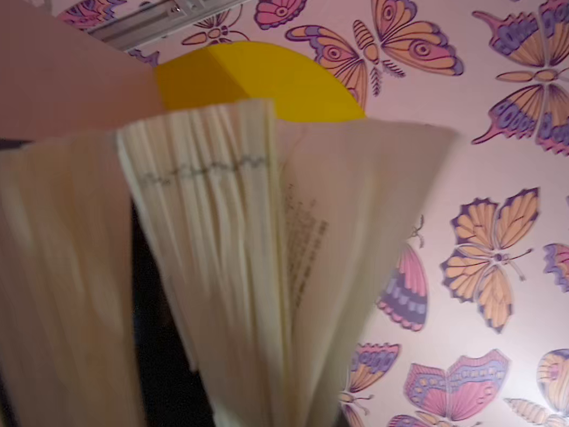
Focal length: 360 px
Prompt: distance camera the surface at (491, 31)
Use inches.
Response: 21.4 in

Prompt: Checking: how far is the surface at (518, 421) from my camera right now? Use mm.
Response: 634 mm

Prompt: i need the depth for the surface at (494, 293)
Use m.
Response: 0.606 m

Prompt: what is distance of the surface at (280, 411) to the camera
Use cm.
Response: 6.6 cm

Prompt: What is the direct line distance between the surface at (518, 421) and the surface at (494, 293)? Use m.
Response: 0.213 m

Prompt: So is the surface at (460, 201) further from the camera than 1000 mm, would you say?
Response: No

